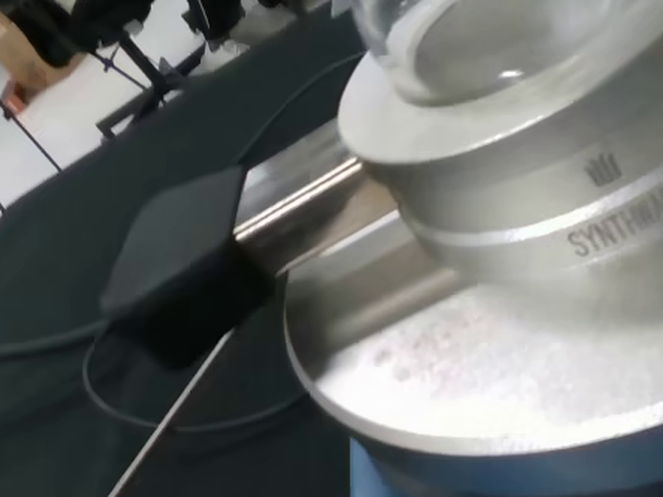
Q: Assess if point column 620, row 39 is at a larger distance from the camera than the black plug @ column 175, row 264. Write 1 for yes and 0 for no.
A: 0
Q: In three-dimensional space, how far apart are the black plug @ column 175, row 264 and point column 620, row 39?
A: 9.0 centimetres
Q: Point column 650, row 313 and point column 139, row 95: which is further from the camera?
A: point column 139, row 95
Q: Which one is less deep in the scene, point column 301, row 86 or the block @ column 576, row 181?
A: the block @ column 576, row 181
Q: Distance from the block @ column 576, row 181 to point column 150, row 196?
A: 48.6 centimetres
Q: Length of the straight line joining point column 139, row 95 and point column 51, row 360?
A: 325.5 centimetres
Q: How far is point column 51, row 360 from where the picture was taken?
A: 49.5 centimetres
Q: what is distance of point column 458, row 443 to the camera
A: 12.9 centimetres
